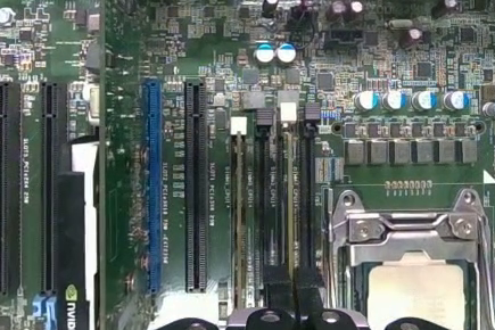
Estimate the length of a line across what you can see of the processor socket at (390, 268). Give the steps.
Physical size ~ 7.5 cm
Endpoints: (326, 269), (492, 267)
Size in the image = sqrt((492 - 326)**2 + (269 - 267)**2) = 166 px
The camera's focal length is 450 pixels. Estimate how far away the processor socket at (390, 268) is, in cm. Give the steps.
Depth = focal length * physical size / size in the image = 450 * 7.5 / 166 = 20.3 cm
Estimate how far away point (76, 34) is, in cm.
19.9
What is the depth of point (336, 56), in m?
0.205
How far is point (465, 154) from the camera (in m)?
0.200
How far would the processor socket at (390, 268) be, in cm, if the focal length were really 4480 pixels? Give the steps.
Depth = focal length * physical size / size in the image = 4480 * 7.5 / 166 = 202.4 cm
